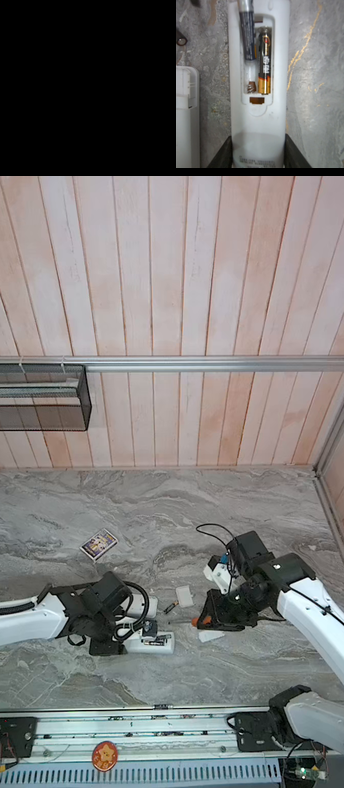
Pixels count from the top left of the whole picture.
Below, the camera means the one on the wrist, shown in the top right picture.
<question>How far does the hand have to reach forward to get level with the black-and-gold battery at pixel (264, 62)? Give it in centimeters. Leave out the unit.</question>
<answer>1.0</answer>
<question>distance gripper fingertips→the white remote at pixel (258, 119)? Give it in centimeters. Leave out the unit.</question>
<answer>3.2</answer>
